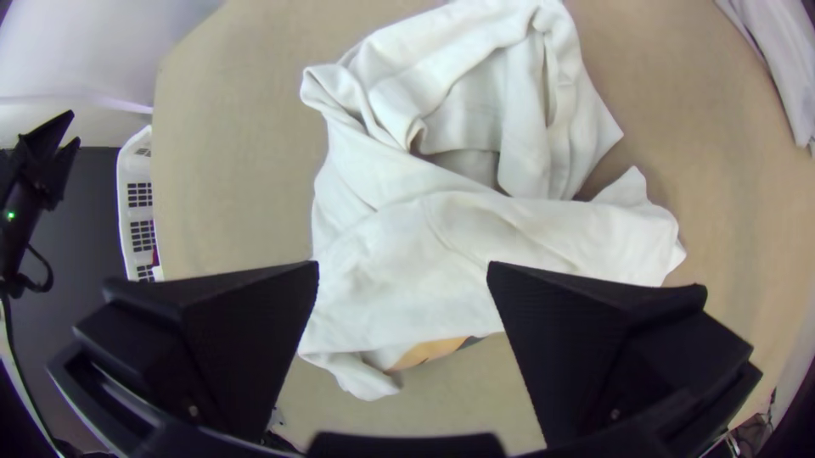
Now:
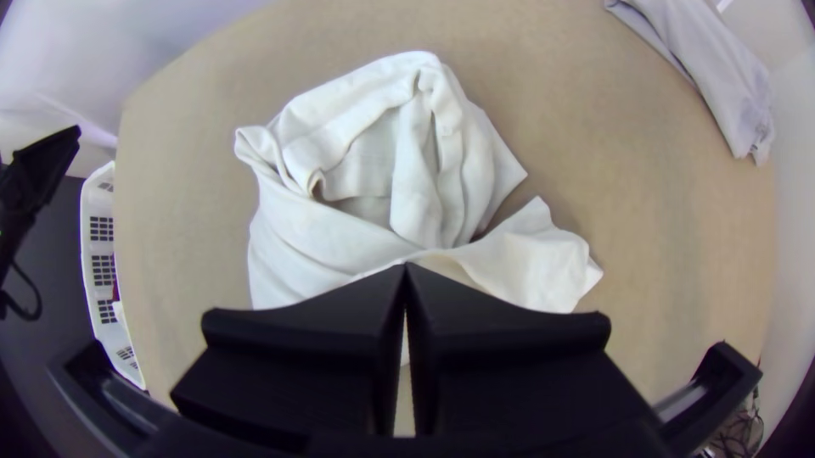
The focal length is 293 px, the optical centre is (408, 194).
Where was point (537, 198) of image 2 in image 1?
[634, 167]
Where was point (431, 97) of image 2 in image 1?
[552, 39]
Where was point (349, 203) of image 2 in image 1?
[446, 157]
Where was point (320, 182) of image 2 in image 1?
[421, 132]
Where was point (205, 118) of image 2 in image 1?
[251, 70]
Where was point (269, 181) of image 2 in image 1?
[350, 131]
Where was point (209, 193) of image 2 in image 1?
[260, 150]
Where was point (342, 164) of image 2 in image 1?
[440, 112]
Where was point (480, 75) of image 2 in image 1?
hidden
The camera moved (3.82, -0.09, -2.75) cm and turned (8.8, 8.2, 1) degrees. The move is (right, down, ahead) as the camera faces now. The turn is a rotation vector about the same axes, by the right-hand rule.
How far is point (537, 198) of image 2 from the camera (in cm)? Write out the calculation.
In image 1: (634, 167)
Lens distortion: too large to triangulate
Depth ≈ 22.5 cm
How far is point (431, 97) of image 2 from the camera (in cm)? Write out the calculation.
In image 1: (552, 39)
Lens distortion: too large to triangulate
Depth ≈ 17.3 cm
